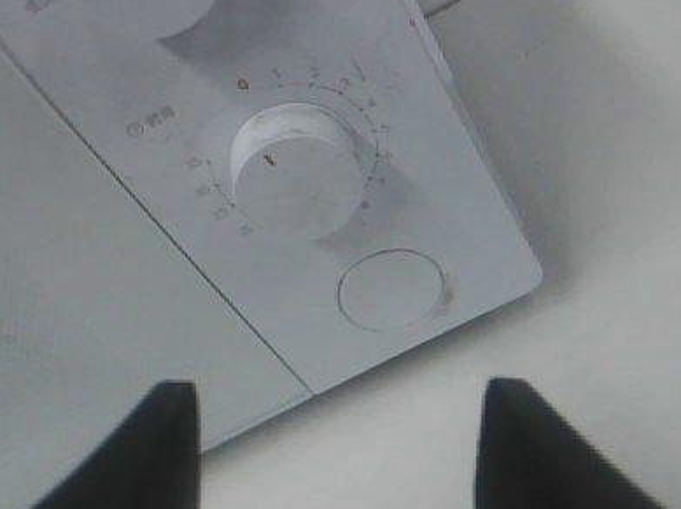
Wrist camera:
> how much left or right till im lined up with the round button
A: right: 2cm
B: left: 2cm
A
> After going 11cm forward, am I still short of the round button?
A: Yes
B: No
A
